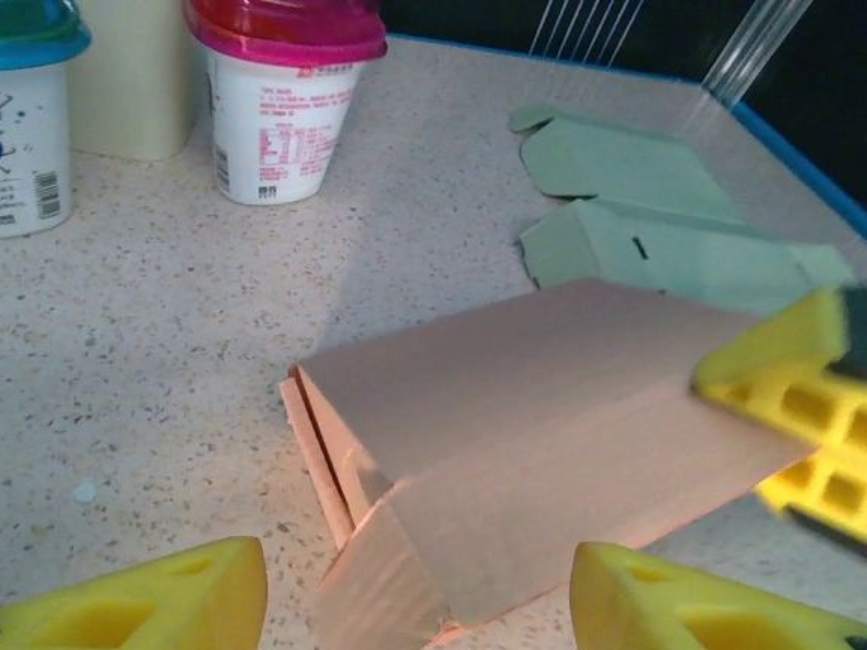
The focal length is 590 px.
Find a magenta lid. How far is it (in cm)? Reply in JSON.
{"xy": [295, 33], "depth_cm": 25.9}
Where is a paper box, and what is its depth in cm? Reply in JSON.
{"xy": [489, 439], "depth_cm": 14.4}
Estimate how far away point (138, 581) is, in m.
0.07
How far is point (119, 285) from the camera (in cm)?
27.5
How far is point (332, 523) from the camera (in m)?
0.22
